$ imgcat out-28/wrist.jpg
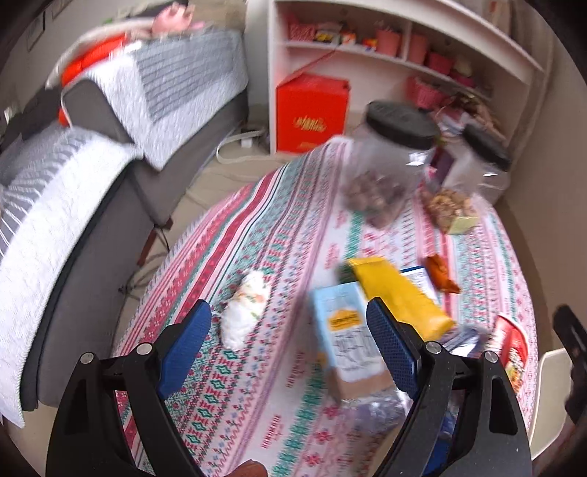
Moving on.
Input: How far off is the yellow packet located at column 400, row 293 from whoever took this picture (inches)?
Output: Maybe 8.3 inches.
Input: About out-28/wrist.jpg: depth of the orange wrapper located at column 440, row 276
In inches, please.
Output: Roughly 9.8 inches.
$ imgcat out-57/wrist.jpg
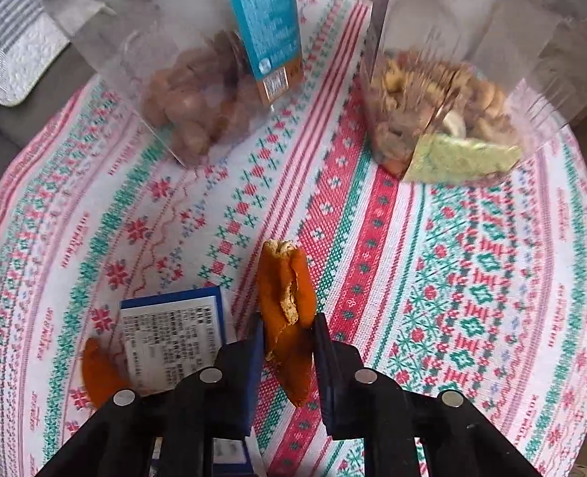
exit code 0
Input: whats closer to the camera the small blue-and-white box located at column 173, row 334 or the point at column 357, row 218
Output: The small blue-and-white box located at column 173, row 334 is the nearer one.
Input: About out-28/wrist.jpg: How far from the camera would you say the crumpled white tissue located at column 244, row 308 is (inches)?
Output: 8.1 inches or so.
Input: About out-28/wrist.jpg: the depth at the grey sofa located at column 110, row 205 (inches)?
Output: 14.7 inches.
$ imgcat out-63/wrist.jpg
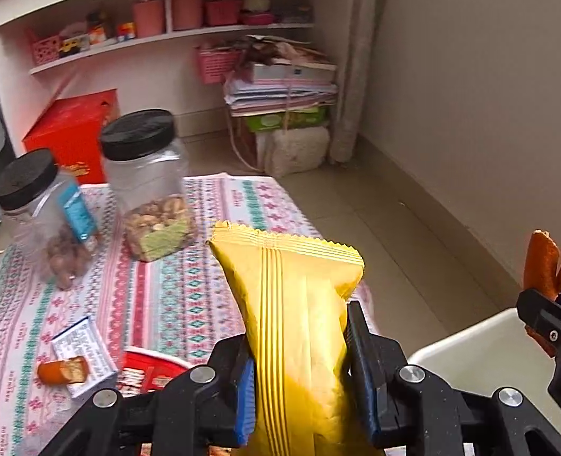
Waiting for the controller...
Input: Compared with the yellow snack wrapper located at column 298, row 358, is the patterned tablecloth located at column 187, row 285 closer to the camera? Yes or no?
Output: No.
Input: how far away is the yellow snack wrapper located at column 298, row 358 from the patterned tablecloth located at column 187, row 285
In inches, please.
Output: Somewhere around 12.0 inches.
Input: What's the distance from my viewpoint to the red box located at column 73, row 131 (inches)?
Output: 29.4 inches.
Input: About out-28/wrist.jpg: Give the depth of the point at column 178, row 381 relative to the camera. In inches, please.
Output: 2.6 inches, roughly.
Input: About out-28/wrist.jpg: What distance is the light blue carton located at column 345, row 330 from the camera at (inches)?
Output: 6.9 inches or so.
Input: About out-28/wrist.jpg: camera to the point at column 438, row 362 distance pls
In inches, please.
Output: Close to 2.3 inches.
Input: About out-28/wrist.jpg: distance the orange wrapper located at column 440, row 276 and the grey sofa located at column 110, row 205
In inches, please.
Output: About 24.3 inches apart.
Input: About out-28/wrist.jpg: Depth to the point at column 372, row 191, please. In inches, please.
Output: Looks like 10.9 inches.
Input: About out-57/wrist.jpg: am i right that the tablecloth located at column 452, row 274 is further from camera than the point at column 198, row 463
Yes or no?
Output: Yes.
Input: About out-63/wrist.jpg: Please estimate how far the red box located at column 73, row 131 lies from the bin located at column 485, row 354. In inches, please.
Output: roughly 40.9 inches
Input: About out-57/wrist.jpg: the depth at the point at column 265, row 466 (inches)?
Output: 4.2 inches.
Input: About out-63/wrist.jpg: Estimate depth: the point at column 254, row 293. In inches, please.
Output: I'd say 4.0 inches.
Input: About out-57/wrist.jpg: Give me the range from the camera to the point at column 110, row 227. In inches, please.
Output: About 5.9 inches.
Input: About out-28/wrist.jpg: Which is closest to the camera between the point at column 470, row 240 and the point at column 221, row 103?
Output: Pretty sure it's the point at column 470, row 240.
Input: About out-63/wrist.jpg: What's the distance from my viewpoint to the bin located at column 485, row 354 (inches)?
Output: Estimated at 14.6 inches.
